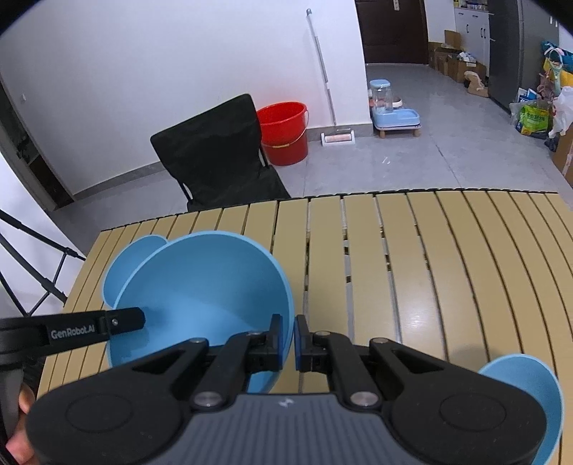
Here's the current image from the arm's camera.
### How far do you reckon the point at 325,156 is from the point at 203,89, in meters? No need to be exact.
0.9 metres

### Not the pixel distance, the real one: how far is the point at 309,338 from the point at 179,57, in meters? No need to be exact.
1.7 metres

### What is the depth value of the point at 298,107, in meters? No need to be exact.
1.3 metres

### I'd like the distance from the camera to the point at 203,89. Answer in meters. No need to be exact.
1.3 metres

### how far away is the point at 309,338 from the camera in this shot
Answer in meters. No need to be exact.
0.1 metres

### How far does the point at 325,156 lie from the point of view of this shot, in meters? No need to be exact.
1.4 metres

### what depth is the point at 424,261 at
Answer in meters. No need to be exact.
0.3 metres

